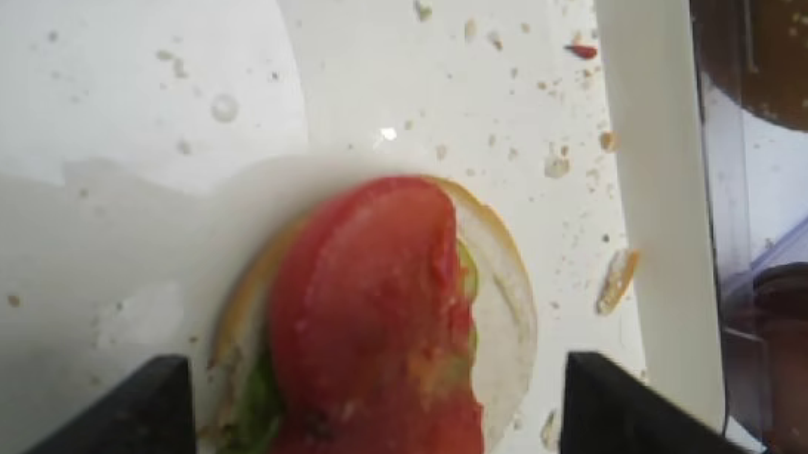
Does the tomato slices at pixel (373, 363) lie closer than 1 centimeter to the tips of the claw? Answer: no
